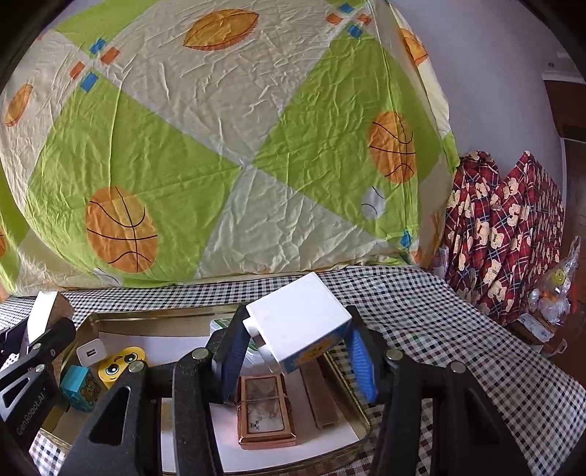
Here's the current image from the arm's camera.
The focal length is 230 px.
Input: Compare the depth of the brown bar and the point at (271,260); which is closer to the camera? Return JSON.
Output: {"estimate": "brown bar"}
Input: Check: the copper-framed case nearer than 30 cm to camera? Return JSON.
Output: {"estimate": true}
